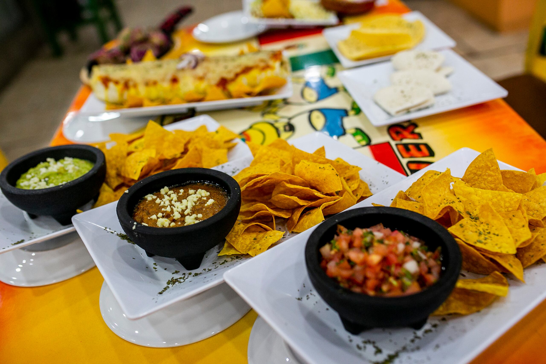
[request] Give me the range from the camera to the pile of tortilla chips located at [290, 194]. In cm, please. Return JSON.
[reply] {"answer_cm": 55.6}
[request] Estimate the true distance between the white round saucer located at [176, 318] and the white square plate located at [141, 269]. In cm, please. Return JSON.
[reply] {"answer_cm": 5.8}
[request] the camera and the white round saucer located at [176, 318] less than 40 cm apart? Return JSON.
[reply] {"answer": false}
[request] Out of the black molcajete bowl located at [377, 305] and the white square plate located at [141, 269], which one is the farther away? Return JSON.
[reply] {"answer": "white square plate"}
